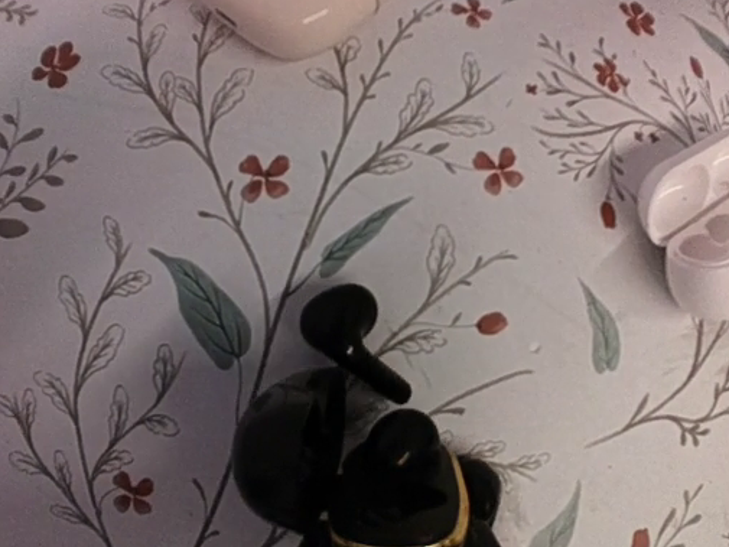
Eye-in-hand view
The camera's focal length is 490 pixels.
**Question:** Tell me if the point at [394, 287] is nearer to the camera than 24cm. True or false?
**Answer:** True

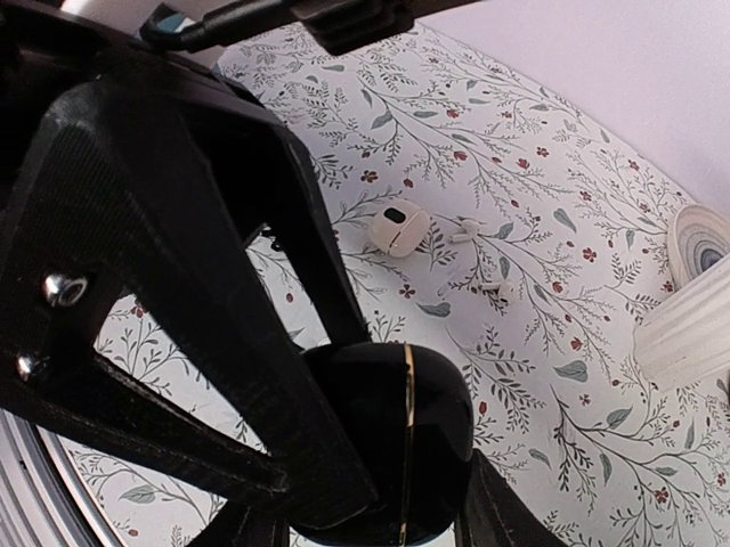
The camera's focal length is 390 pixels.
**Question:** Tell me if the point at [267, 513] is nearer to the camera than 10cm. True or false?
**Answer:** True

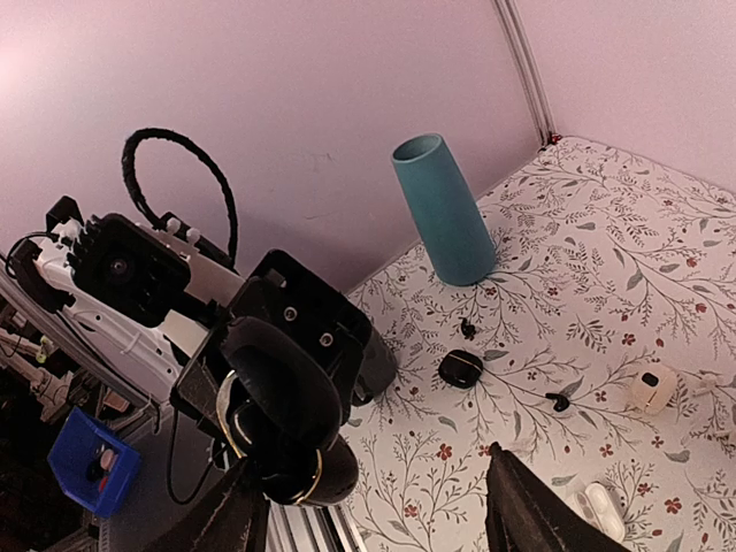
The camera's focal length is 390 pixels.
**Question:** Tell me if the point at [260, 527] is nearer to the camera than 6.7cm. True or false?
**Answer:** False

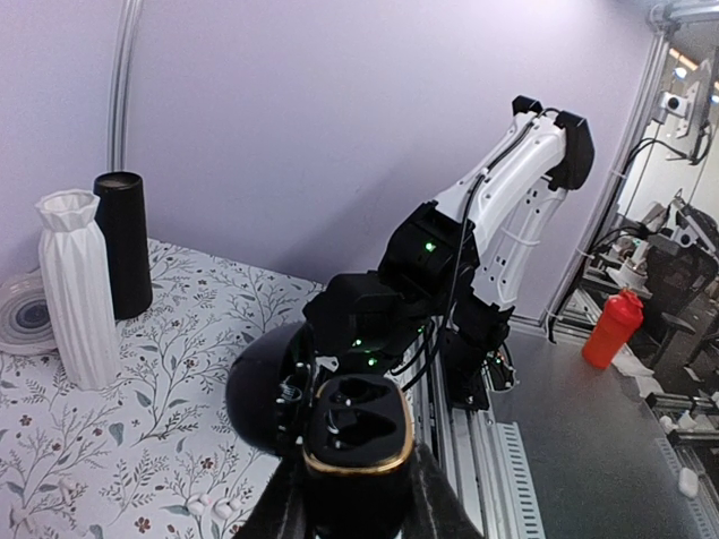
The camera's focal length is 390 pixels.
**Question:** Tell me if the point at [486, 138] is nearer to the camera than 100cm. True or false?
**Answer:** True

